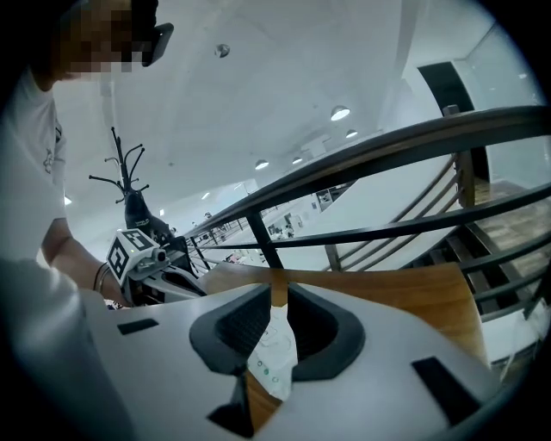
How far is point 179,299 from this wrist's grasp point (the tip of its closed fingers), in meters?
0.166

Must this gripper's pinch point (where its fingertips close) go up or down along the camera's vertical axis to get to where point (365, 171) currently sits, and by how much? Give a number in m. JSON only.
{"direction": "up", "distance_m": 0.164}

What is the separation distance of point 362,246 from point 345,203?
0.689m

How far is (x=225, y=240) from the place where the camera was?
489.2 centimetres

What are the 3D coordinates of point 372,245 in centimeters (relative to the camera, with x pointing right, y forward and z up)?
(137.9, 161.5, -38.1)

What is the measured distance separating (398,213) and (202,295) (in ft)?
6.485

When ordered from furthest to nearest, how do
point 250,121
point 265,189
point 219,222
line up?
point 250,121
point 219,222
point 265,189

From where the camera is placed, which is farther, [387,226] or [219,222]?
[219,222]

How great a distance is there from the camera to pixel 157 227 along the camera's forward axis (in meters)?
0.574

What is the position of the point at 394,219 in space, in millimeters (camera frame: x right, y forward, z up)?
(1484, 1309, 3)

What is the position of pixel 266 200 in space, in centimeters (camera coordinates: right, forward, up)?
(-3.6, 46.8, 7.0)

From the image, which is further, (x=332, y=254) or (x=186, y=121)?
(x=186, y=121)

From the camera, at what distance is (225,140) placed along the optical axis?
3.662m

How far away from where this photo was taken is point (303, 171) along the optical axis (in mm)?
347

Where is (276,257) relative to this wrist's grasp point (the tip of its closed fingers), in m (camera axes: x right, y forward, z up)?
(0.008, 0.521, -0.132)

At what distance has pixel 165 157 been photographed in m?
2.892

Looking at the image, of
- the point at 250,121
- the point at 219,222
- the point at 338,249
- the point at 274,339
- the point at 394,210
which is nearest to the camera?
the point at 274,339

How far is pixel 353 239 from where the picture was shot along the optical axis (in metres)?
0.352

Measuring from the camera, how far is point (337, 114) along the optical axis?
8.234 ft

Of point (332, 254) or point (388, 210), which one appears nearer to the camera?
point (388, 210)

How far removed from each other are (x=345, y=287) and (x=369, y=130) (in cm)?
739.9

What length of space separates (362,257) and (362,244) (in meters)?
0.224

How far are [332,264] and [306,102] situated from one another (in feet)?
14.743

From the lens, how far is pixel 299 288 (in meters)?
0.096

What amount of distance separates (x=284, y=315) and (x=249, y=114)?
13.957 feet

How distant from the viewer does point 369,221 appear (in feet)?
5.115

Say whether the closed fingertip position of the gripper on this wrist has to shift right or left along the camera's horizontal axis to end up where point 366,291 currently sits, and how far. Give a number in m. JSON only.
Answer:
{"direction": "right", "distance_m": 0.195}
